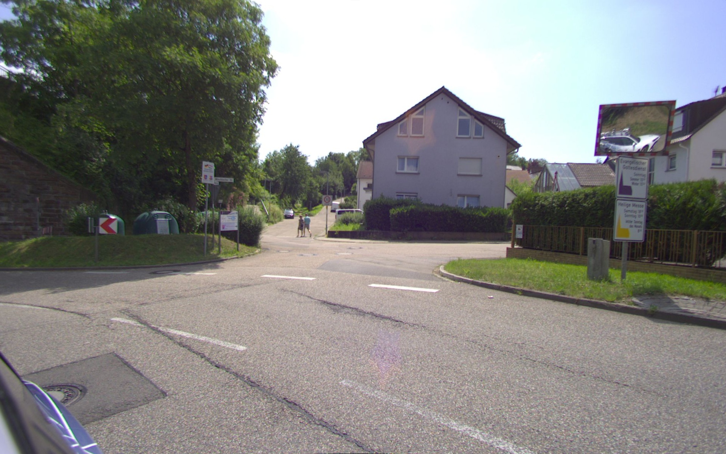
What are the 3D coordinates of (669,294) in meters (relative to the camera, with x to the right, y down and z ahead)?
(5.11, 1.10, 6.16)

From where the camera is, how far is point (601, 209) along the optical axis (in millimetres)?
9970

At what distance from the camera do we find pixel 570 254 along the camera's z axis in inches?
411

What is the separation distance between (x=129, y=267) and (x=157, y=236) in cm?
248

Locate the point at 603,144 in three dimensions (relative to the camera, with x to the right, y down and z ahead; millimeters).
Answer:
(4530, -1453, 6934)

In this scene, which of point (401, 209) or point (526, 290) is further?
point (401, 209)

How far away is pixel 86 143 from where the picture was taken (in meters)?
19.1

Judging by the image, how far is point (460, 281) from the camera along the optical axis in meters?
8.59

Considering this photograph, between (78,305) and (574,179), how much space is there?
148ft

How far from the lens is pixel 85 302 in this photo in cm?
706

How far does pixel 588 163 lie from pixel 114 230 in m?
46.3

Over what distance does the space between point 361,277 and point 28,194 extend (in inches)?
684

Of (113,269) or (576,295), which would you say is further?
(113,269)

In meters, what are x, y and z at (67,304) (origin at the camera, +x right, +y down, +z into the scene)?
(-5.37, 1.42, 6.99)

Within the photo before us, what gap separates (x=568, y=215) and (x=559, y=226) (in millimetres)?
403

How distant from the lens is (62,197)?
17.9 meters

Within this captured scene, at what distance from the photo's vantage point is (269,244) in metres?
21.9

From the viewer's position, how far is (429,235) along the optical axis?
2462 cm

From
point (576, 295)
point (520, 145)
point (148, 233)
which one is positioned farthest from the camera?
point (520, 145)

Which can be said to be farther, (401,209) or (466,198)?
(466,198)

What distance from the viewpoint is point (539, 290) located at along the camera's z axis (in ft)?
22.1

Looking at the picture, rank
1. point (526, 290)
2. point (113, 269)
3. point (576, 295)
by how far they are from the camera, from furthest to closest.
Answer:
point (113, 269), point (526, 290), point (576, 295)

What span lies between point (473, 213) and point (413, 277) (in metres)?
16.4
